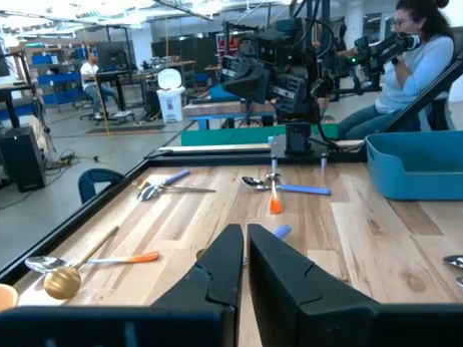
Right now, the gold spoon seen at (63, 280) is 0.344 m from the gripper tips.
